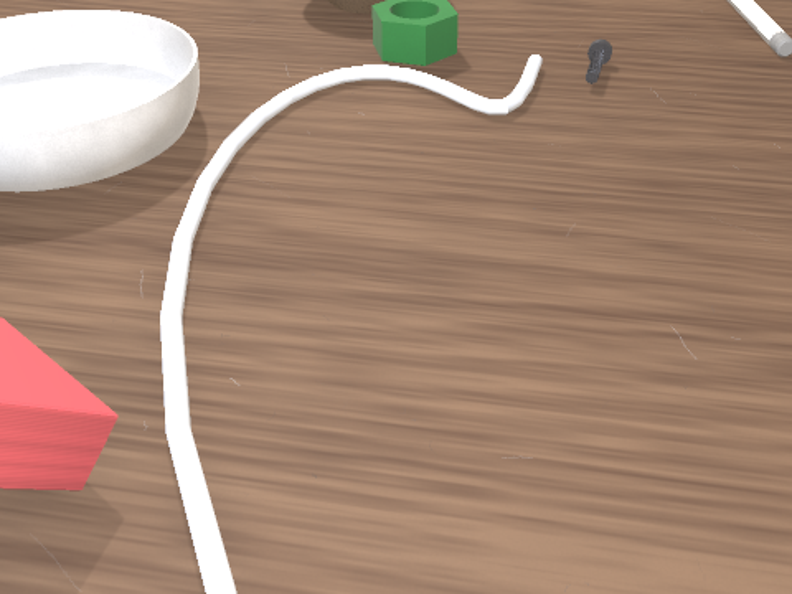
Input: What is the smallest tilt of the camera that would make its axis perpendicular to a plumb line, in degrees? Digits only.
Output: 38
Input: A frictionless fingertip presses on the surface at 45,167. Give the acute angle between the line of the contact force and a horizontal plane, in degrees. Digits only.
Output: 14
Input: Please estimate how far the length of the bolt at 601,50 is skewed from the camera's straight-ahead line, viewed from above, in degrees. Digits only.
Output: 18
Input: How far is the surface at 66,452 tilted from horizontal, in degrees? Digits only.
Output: 90
